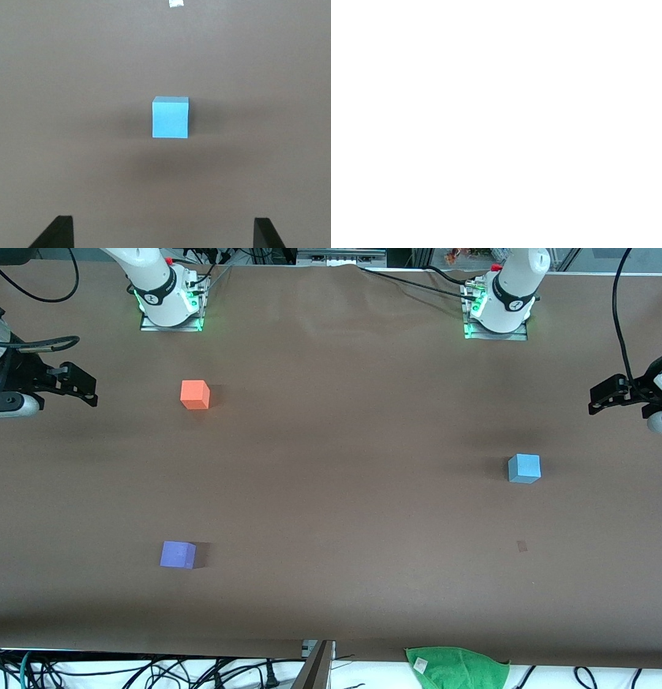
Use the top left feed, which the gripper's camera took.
What's the extra depth of the point at <179, 158> beyond the blue block at <170, 117>?
Options: 0.148 meters | 0.082 meters
0.082 meters
Less than 0.39 meters from the camera: is that where the point at <189, 29> is?
Options: Yes | No
No
The point at <177, 193> vs the point at <295, 43>, which is nearer the lens?
Options: the point at <177, 193> | the point at <295, 43>
the point at <295, 43>
